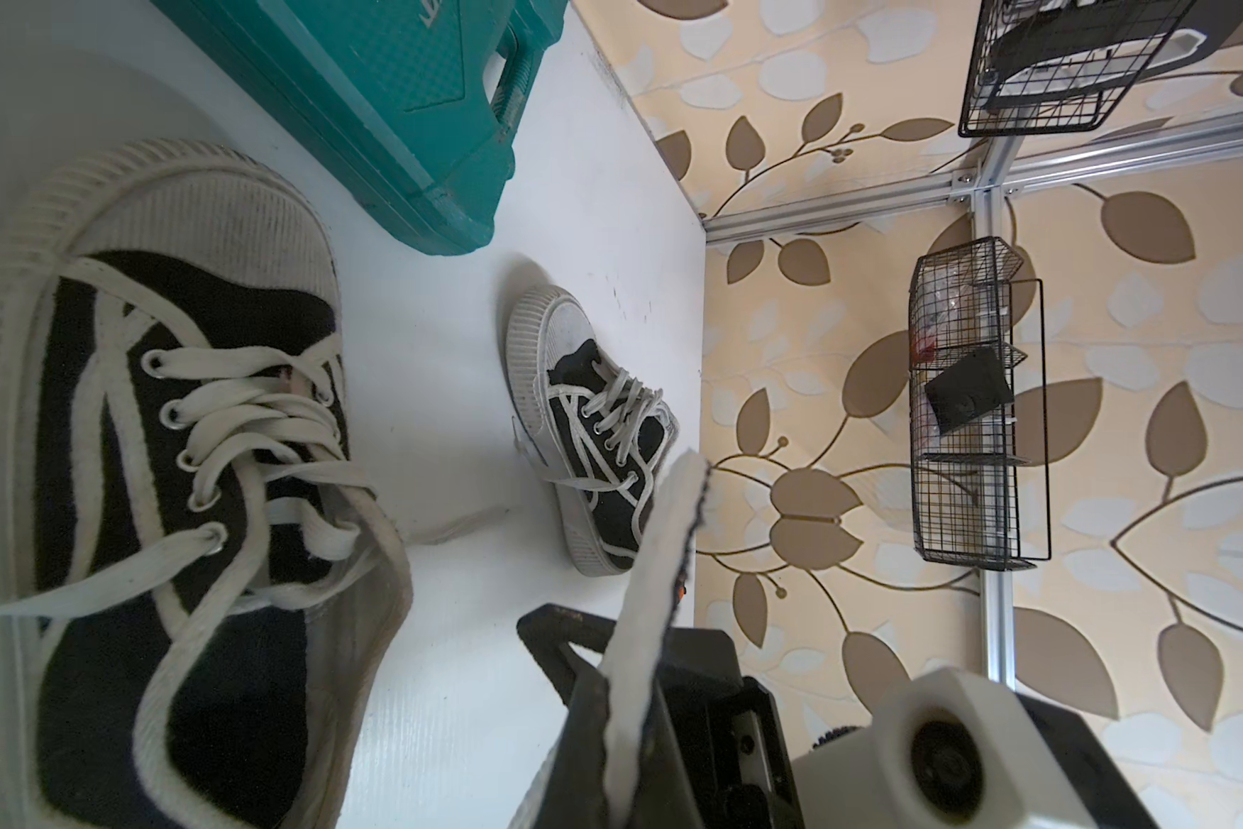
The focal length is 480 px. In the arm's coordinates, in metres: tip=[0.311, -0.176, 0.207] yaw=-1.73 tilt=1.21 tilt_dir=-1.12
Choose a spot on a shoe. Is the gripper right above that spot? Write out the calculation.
Shoe: pixel (598, 424)
Going straight down, the gripper lands at: (247, 617)
Gap right in the image ~ 0.225 m
Gap up in the image ~ 0.078 m
Image right, in the arm's axes = (cos(yaw), sin(yaw)) = (cos(-1.73), sin(-1.73)) = (-0.159, -0.987)
Image up, in the arm's axes = (-sin(yaw), cos(yaw)) = (0.987, -0.159)
Move = gap right * image right + gap up * image up = 0.225 * (-0.159, -0.987) + 0.078 * (0.987, -0.159) = (0.041, -0.234) m
Target = tip + move = (0.311, -0.176) + (0.041, -0.234) = (0.352, -0.410) m
Distance to move = sqrt(0.041**2 + (-0.234)**2) = 0.238 m
Lined up (within 0.02 m)? 0.238 >= 0.02, so no
